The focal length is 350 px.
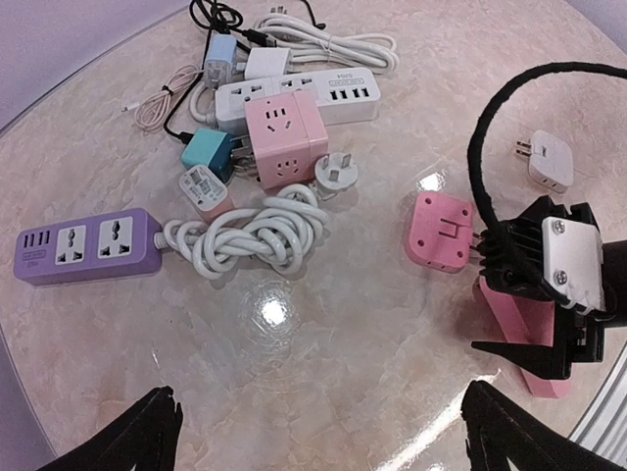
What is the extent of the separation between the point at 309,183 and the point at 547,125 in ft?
1.023

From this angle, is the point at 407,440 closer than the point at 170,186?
Yes

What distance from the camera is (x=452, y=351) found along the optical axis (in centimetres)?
26.0

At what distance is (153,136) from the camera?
0.326m

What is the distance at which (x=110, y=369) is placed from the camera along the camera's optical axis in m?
0.247

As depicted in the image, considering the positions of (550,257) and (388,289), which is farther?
(388,289)

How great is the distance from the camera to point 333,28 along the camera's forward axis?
390 mm

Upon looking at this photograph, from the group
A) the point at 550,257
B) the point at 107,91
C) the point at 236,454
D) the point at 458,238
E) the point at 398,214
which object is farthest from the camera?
the point at 107,91

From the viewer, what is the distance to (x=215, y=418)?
23.9 cm

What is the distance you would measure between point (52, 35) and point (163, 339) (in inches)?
16.75

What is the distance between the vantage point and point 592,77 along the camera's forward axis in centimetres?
39.9

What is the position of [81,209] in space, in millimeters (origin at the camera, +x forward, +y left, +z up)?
(297, 237, 27)

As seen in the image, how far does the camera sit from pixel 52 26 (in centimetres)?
30.6

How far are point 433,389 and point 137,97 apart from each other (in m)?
0.427

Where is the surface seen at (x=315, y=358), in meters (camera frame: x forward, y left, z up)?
(0.258, -0.001, -0.095)

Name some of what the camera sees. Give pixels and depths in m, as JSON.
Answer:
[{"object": "purple power strip", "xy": [88, 245], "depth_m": 0.252}, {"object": "pink plug", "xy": [441, 231], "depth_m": 0.279}]

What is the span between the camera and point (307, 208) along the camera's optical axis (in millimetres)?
252

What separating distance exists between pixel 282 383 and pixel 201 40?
1.327ft
